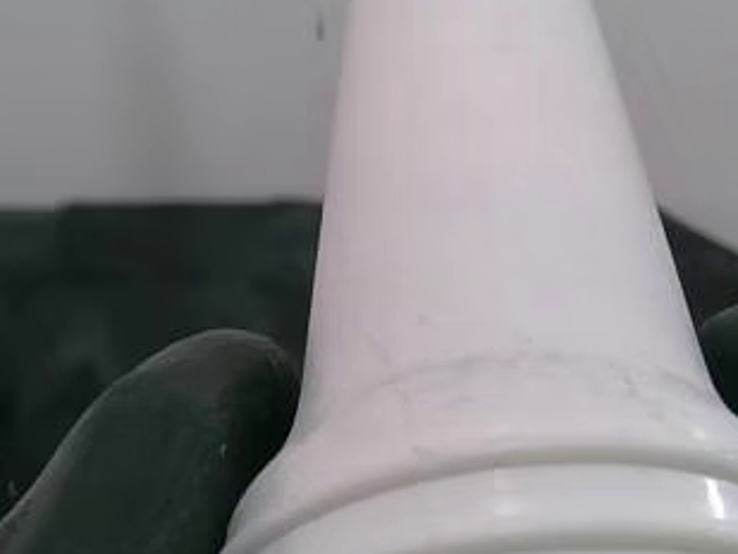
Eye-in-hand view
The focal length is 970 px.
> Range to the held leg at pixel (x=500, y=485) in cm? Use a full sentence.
The distance from the camera to the held leg at pixel (x=500, y=485) is 5.8 cm.
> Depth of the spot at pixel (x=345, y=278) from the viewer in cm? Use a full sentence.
In this image, the depth of the spot at pixel (x=345, y=278) is roughly 7.8 cm.
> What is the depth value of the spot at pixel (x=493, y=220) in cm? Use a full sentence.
From the viewpoint of this photo, the spot at pixel (x=493, y=220) is 7.4 cm away.
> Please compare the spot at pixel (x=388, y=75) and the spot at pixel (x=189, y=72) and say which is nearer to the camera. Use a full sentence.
Between the spot at pixel (x=388, y=75) and the spot at pixel (x=189, y=72), the one that comes first in depth is the spot at pixel (x=388, y=75).
